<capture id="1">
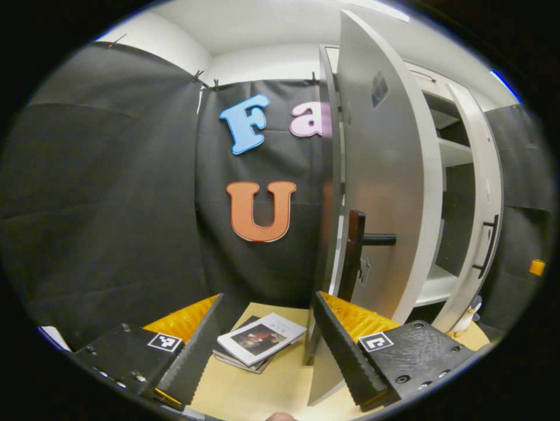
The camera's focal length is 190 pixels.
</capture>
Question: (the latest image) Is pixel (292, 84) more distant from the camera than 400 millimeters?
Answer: Yes.

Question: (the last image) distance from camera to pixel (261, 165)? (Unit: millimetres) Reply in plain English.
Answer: Depth: 870 millimeters.

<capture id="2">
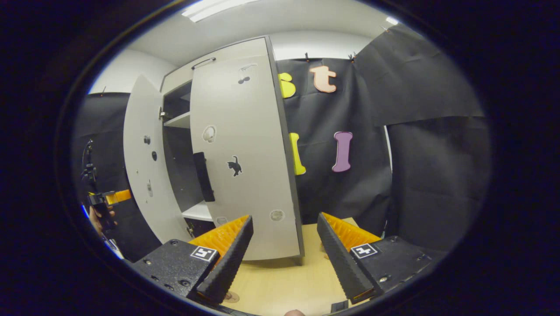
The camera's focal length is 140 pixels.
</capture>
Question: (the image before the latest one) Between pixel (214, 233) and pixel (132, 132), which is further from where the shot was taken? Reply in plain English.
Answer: That's pixel (214, 233).

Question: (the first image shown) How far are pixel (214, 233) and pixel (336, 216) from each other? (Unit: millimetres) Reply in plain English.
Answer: It comes to 733 millimeters.

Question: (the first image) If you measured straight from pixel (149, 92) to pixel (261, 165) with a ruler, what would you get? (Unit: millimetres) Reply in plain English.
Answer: 665 millimeters

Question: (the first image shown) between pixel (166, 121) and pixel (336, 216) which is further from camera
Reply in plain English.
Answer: Pixel (166, 121) is further away.

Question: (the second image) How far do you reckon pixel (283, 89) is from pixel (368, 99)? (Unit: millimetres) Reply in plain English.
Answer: Looks like 620 millimeters.

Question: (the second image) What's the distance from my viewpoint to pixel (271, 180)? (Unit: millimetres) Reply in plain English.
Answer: Approximately 389 millimeters.

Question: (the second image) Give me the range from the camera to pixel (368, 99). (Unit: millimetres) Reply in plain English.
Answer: Roughly 786 millimeters from the viewpoint.

